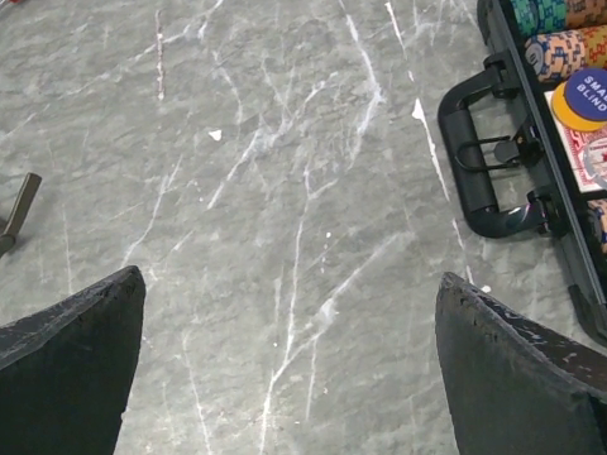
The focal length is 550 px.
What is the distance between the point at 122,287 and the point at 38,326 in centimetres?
3.0

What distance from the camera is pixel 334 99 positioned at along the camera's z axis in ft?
1.59

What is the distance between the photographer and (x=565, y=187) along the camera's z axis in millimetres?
383

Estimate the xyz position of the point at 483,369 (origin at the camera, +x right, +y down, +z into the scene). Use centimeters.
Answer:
(3.5, 2.8, 10.6)

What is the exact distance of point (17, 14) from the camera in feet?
1.80

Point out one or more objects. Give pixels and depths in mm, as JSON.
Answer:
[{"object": "red deck", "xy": [573, 147], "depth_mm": 420}]

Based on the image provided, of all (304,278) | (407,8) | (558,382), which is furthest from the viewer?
(407,8)

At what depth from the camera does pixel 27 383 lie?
0.289 ft

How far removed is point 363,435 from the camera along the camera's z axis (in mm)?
386

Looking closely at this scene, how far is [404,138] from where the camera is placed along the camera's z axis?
464mm

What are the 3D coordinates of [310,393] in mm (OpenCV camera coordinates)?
(5, 121, 399)

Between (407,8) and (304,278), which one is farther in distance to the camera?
(407,8)

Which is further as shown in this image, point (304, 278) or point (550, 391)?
point (304, 278)

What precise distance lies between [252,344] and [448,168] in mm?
213

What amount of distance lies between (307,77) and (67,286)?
272 mm

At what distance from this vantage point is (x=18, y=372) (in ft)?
0.28

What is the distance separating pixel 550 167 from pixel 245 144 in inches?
9.66

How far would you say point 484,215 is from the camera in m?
0.41
